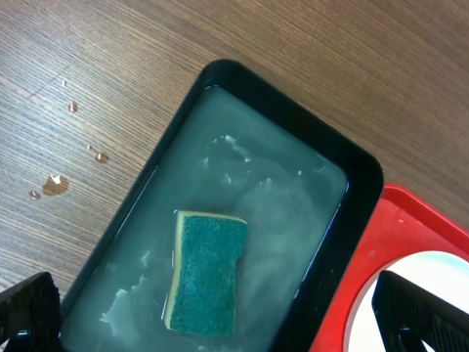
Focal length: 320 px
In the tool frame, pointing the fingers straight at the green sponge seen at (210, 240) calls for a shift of 0.4 centimeters left and 8.2 centimeters down.
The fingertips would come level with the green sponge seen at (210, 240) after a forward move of 13.1 centimeters.
